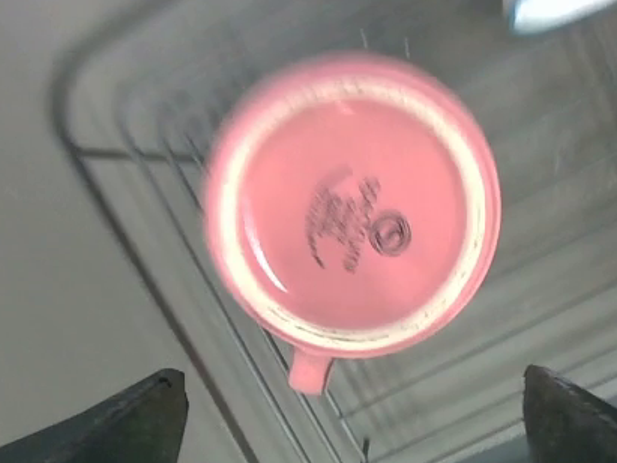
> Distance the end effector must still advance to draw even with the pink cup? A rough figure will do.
2 inches
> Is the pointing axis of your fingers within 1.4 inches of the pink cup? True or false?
true
